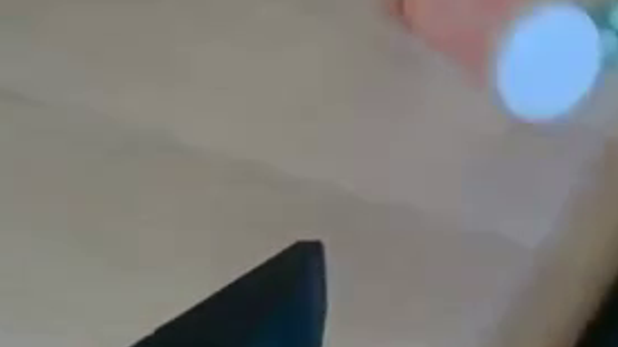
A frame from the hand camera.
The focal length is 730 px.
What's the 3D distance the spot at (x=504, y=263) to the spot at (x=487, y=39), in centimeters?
12.3 cm
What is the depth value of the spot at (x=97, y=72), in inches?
7.5 in
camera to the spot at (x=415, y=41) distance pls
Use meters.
0.211 m
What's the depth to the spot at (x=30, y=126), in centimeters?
19.3 cm
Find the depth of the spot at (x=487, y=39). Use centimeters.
15.7 cm
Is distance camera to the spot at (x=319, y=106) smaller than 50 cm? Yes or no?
yes
